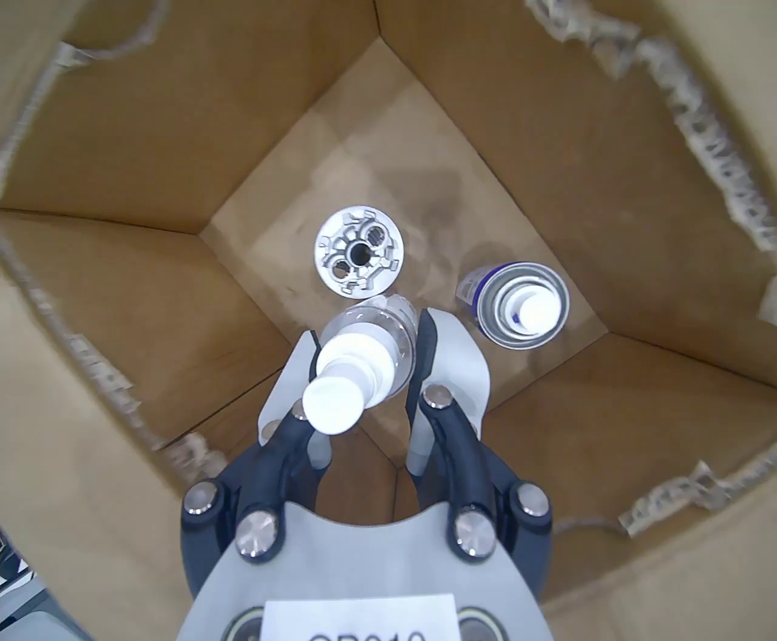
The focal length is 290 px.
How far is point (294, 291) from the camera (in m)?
0.26
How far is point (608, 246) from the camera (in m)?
0.15
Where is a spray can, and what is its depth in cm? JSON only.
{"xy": [519, 303], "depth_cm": 13.1}
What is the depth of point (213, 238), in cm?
25.8
